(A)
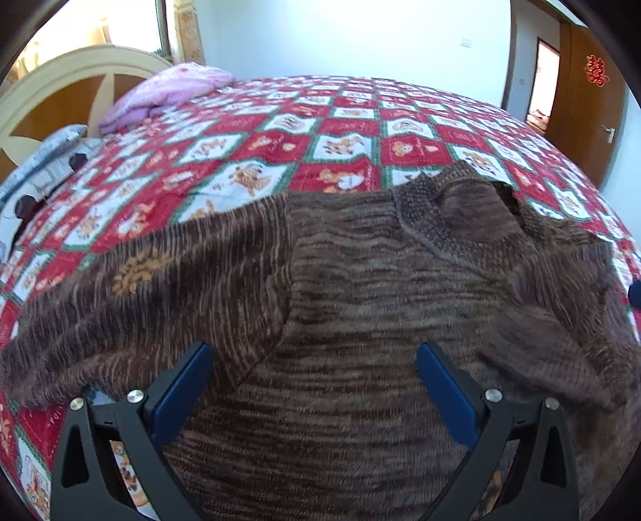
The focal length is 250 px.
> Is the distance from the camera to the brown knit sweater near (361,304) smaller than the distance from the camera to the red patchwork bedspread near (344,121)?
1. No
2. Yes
2. Yes
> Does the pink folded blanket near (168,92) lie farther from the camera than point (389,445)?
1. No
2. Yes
2. Yes
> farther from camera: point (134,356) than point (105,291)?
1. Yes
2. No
2. No
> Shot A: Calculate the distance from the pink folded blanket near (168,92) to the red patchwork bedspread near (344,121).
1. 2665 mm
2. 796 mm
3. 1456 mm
2. 796 mm
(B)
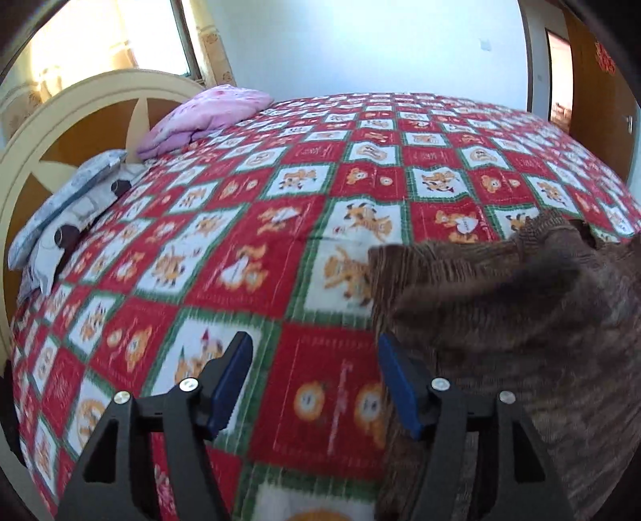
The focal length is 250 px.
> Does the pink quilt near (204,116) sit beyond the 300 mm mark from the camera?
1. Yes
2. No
1. Yes
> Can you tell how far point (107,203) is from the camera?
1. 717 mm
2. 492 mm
2. 492 mm
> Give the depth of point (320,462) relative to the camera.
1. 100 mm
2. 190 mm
1. 100 mm
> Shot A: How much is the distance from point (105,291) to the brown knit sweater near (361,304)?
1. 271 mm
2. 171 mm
2. 171 mm
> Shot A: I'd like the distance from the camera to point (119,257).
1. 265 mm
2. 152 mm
2. 152 mm
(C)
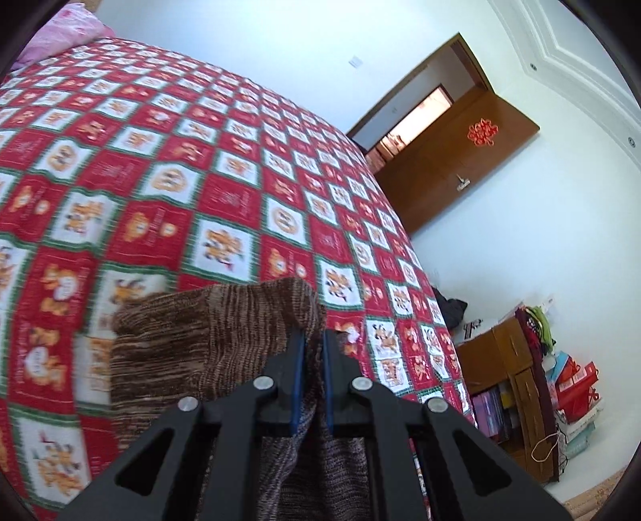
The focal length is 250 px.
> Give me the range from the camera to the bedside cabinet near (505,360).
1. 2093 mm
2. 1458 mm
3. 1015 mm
3. 1015 mm
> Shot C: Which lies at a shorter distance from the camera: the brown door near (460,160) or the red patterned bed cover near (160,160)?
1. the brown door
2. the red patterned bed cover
2. the red patterned bed cover
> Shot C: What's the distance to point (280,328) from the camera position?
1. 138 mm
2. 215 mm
1. 138 mm
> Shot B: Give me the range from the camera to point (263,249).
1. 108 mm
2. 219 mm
2. 219 mm
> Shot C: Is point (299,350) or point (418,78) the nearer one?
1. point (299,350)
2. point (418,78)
1. point (299,350)
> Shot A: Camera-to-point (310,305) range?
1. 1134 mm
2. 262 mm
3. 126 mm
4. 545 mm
3. 126 mm
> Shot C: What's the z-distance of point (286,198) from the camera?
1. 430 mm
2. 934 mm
1. 430 mm
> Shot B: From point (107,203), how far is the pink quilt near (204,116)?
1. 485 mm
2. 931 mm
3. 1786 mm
1. 485 mm
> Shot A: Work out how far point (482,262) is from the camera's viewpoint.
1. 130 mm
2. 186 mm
1. 130 mm
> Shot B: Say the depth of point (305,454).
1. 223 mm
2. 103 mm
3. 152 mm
2. 103 mm
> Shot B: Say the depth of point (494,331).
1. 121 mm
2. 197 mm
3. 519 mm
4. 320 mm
1. 121 mm
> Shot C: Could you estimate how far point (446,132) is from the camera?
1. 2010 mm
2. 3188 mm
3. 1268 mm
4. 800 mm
1. 2010 mm
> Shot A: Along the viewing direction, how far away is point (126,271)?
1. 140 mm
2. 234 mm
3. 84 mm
1. 140 mm
